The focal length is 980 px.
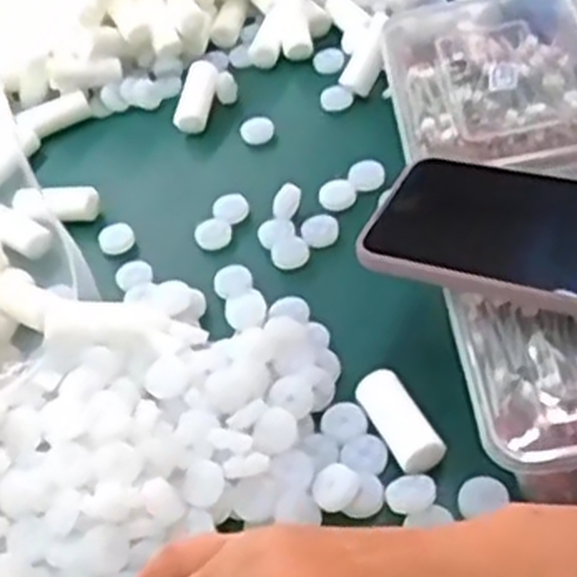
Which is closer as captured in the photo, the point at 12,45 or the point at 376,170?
the point at 376,170

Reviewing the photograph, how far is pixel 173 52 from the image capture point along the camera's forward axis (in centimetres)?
70.3

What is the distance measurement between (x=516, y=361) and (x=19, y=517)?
0.223 m

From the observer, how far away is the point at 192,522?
40.9 centimetres

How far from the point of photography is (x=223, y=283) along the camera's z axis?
0.533 metres

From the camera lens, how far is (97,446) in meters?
0.427

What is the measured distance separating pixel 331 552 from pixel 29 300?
272 millimetres

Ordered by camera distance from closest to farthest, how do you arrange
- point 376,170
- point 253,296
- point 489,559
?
point 489,559 → point 253,296 → point 376,170

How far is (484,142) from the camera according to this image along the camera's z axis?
0.508m

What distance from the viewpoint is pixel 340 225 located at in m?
0.556

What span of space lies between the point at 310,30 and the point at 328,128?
0.106 m

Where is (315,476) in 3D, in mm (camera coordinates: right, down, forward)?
(12, 83, 425)

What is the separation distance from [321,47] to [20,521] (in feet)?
1.351

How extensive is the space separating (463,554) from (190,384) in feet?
0.703

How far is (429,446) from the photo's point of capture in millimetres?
418

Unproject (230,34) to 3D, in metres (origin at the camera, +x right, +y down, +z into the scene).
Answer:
(-0.043, -0.184, 0.728)

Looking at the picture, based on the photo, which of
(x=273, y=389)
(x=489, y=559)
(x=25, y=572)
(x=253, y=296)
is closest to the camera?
(x=489, y=559)

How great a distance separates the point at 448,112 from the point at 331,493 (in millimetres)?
223

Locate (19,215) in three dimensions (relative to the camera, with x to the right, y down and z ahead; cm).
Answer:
(-16.5, -4.5, 60.2)

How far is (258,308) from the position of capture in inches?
19.94

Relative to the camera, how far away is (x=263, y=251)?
55.3cm

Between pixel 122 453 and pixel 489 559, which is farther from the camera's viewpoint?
pixel 122 453
